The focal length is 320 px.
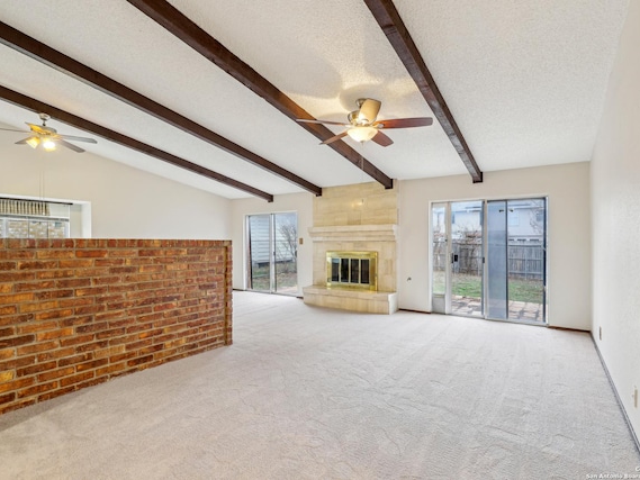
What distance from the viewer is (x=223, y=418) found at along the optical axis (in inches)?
92.7

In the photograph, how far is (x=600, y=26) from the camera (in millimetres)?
2275

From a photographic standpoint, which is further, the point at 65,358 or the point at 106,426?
the point at 65,358

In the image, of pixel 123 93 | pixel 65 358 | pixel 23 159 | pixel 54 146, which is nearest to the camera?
pixel 65 358

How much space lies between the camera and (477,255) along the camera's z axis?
17.9 ft

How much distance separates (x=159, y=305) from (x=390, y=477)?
108 inches

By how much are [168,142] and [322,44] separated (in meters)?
3.63

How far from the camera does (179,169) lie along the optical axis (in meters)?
6.91

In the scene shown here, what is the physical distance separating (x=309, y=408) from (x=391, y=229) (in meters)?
4.00

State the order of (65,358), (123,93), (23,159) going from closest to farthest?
(65,358) < (123,93) < (23,159)

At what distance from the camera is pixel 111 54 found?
3.23 m

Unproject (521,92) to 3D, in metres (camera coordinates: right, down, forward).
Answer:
(1.96, -1.43, 3.13)

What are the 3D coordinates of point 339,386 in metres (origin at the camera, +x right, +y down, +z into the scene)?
(0.17, 1.30, 2.87)

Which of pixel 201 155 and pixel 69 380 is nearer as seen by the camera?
pixel 69 380

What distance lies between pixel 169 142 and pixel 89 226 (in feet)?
8.64

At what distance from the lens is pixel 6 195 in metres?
5.46

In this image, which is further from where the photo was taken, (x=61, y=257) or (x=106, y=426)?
(x=61, y=257)

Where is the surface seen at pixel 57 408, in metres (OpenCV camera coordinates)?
(-2.03, 1.31, 2.52)

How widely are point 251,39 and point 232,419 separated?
308 cm

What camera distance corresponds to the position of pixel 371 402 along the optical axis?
258 centimetres

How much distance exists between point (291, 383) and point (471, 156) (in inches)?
151

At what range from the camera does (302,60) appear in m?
2.97

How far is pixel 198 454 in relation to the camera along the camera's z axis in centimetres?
196
